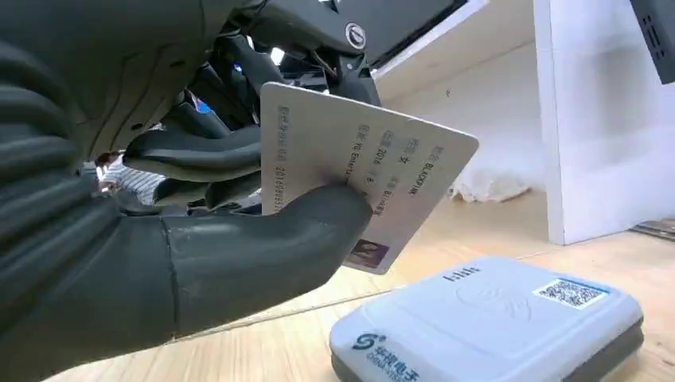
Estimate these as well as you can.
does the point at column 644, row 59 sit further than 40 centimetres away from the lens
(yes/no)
no
